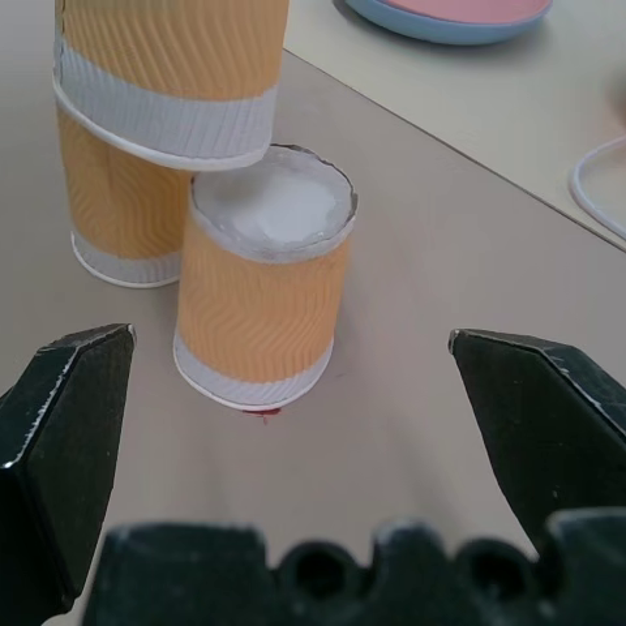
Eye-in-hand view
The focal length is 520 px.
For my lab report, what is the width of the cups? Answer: 2.4 inches
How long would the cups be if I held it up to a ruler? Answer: 4.2 inches
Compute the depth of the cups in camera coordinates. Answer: 6.9 inches
